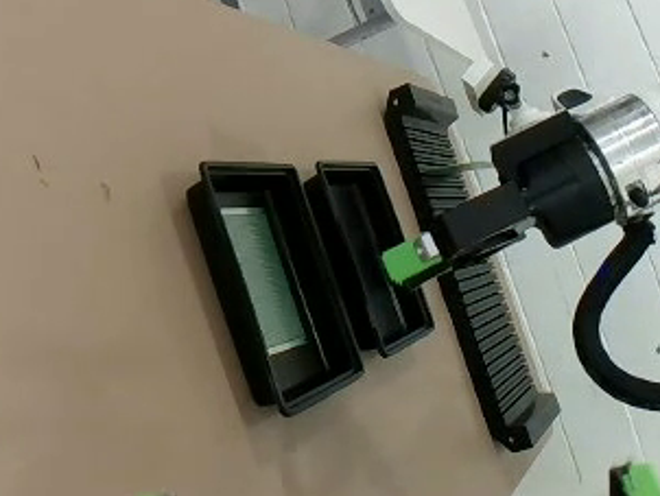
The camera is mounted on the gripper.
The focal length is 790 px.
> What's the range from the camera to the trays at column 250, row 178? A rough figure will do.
0.62 metres
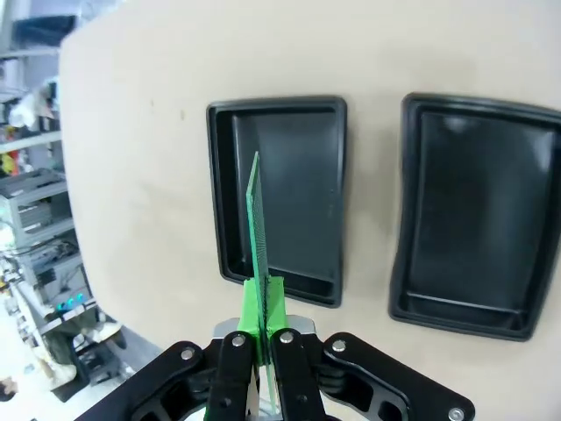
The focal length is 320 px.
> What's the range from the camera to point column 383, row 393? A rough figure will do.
0.08 metres
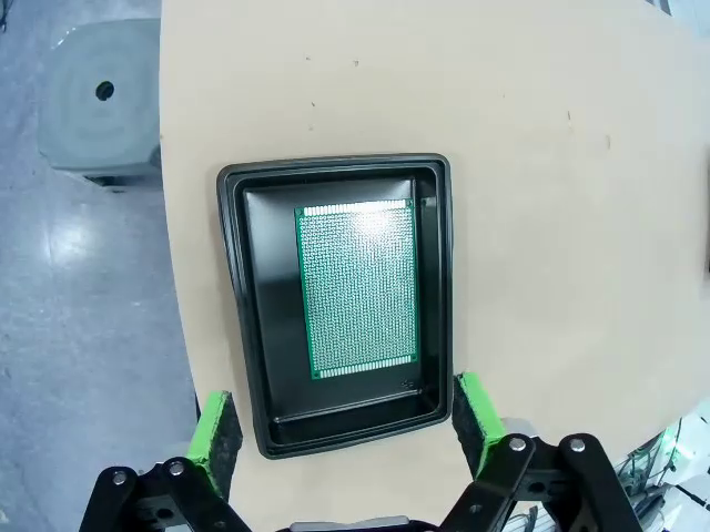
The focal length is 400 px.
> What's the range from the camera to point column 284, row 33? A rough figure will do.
0.23 metres
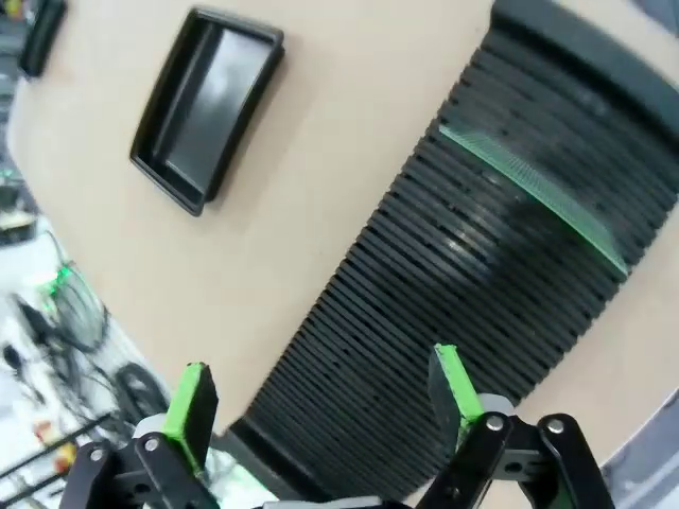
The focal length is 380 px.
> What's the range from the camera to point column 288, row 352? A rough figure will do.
0.34 metres
